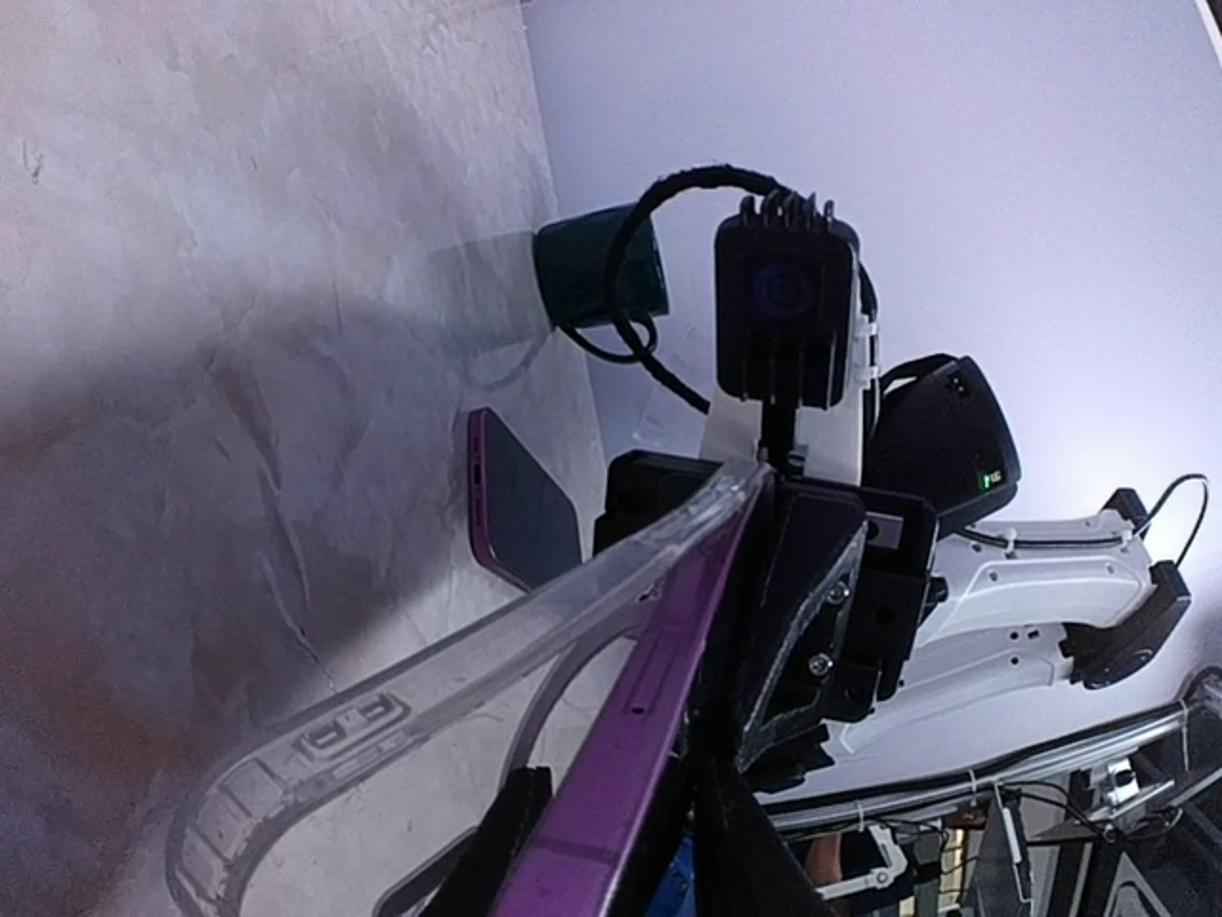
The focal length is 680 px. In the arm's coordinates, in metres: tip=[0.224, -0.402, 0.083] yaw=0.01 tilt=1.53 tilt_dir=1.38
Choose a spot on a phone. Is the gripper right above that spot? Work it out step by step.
Phone: pixel (524, 520)
Where the gripper would land: (228, 798)
Offset right in the image ≈ 0.101 m
Offset up in the image ≈ 0.185 m
Image right, in the arm's axes = (cos(yaw), sin(yaw)) = (cos(0.01), sin(0.01)) = (1.000, 0.010)
Image up, in the arm's axes = (-sin(yaw), cos(yaw)) = (-0.010, 1.000)
Move = offset right × image right + offset up × image up = 0.101 × (1.000, 0.010) + 0.185 × (-0.010, 1.000) = (0.099, 0.186) m
Target = tip + move = (0.224, -0.402) + (0.099, 0.186) = (0.323, -0.216) m
Distance to move = √(0.099² + 0.186²) = 0.211 m
Lined up (within 0.02 m)? 0.211 ≥ 0.02, so no
